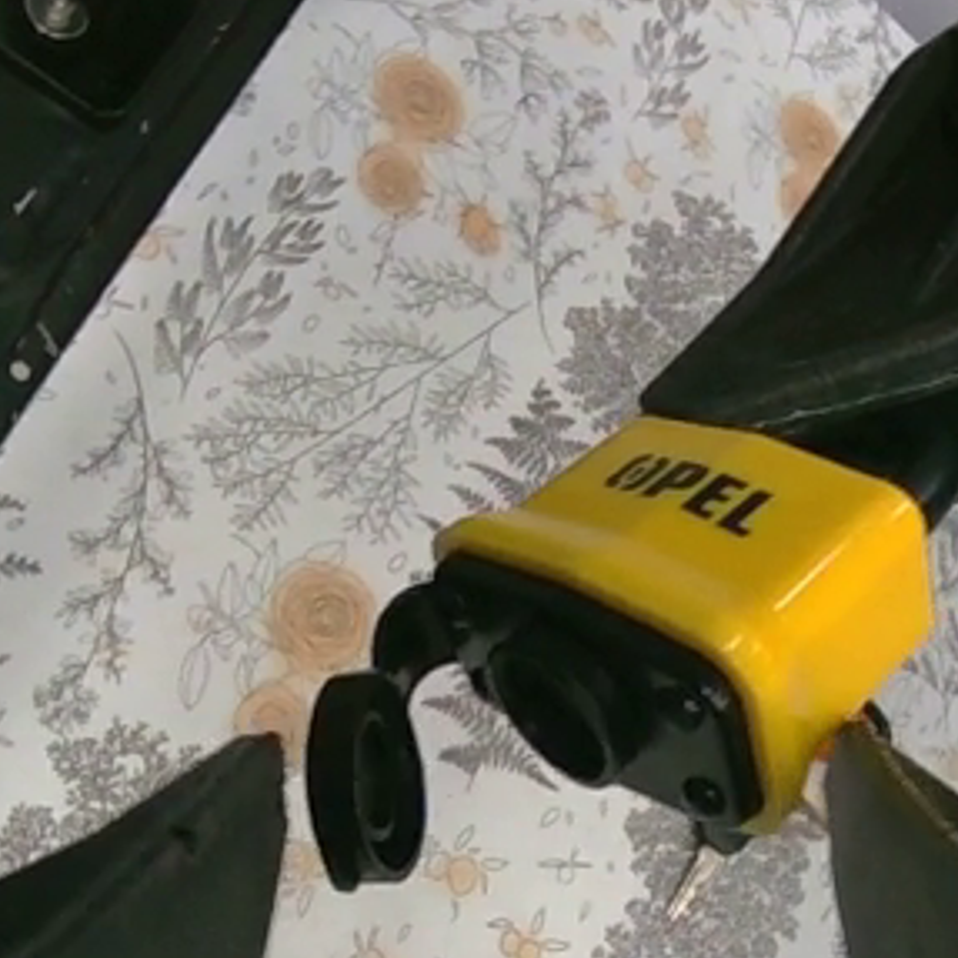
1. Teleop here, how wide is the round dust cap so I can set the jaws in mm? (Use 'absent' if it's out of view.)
12 millimeters
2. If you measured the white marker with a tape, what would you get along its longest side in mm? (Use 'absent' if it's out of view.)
absent
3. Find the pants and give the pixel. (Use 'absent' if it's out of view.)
absent
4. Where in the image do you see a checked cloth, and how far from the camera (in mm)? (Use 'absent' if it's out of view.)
absent
